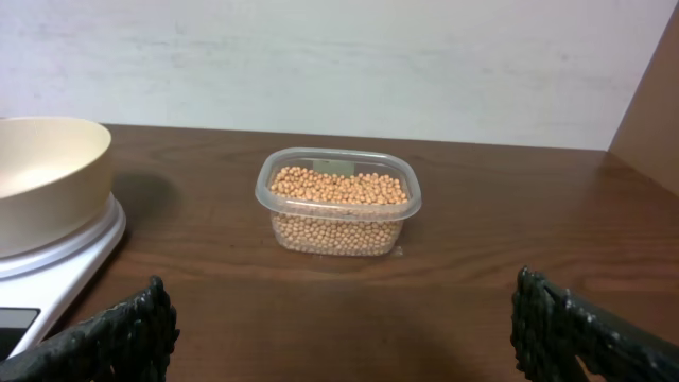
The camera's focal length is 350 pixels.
### To grab the scale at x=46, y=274, do I steer left or right?
left

### What is the remaining forward travel for the fingers to reach the scale (cm)? No need to be exact.
about 15cm

